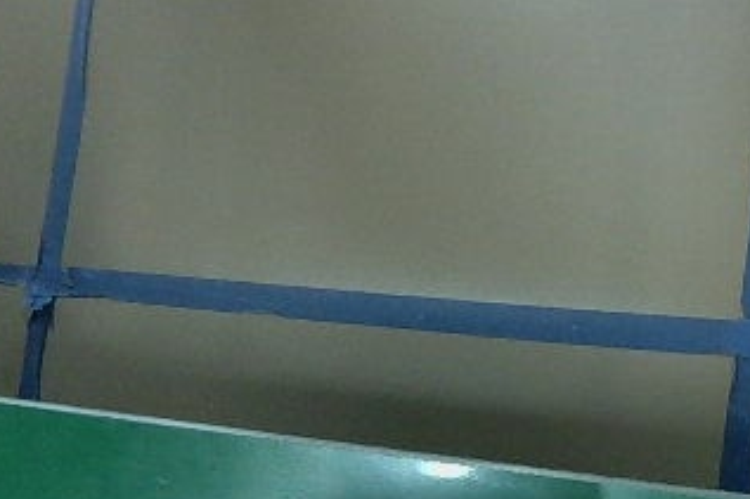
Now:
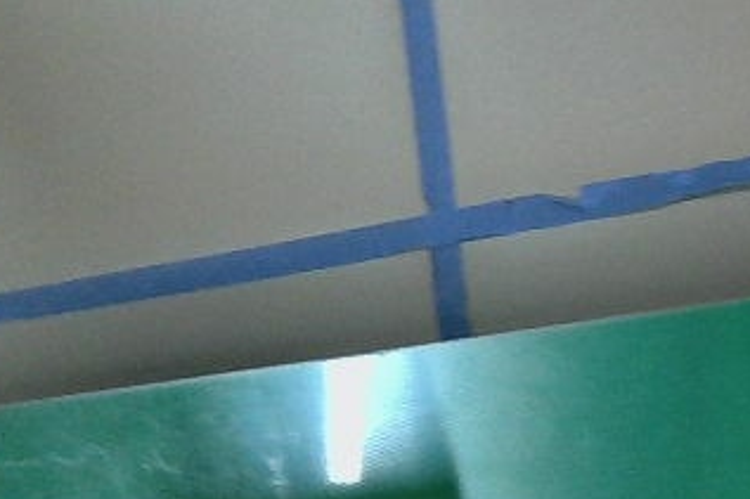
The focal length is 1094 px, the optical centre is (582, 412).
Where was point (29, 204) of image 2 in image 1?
[311, 201]
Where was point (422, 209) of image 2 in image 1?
[736, 313]
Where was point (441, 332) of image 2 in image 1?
[724, 449]
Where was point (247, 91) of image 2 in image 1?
[573, 142]
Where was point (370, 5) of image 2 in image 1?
[730, 86]
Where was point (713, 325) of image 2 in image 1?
out of view
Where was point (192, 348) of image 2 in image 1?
[449, 393]
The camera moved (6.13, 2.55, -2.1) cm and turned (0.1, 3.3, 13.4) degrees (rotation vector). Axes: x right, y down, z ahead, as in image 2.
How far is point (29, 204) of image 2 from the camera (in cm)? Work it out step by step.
Same point in image 1: (311, 201)
Lens distortion: small
With the camera's turn undone = (311, 201) rotated by (-0.1, -3.3, -13.4) degrees = (201, 276)
Disparity in x = 201 - 29 = 172 px
Pixels from centre = 201 - 582 = -381 px
Depth = (focal length · move right - pixels from centre · move ahead) / disparity = (1094 · 6.13 - (-381) · (-2.1)) / 172 = (6706.22 - 800.1) / 172 = 5906.12 / 172 = 34.3 cm
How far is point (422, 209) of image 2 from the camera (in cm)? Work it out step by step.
Same point in image 1: (736, 313)
Lens distortion: small
With the camera's turn undone = (736, 313) rotated by (-0.1, -3.3, -13.4) degrees = (646, 290)
Disparity in x = 646 - 422 = 224 px
Pixels from centre = 646 - 582 = 64 px
Depth = (focal length · move right - pixels from centre · move ahead) / disparity = (1094 · 6.13 - 64 · (-2.1)) / 224 = (6706.22 - (-134.4)) / 224 = 6840.62 / 224 = 30.5 cm
